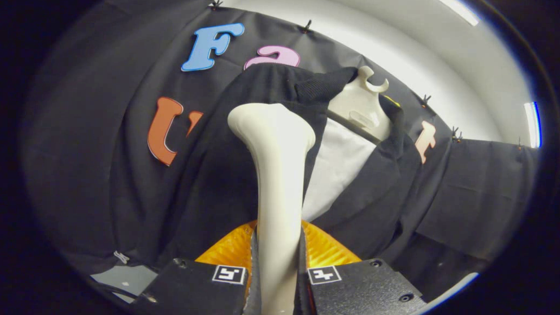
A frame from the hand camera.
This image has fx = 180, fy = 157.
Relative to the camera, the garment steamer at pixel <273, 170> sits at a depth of 0.120 metres.
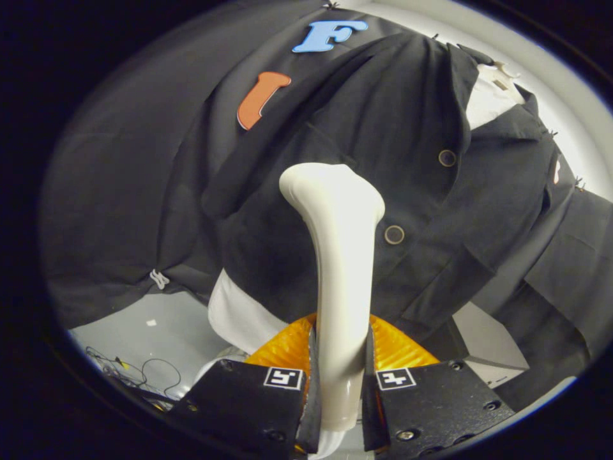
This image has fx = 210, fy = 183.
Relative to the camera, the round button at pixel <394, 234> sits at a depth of 0.216 metres.
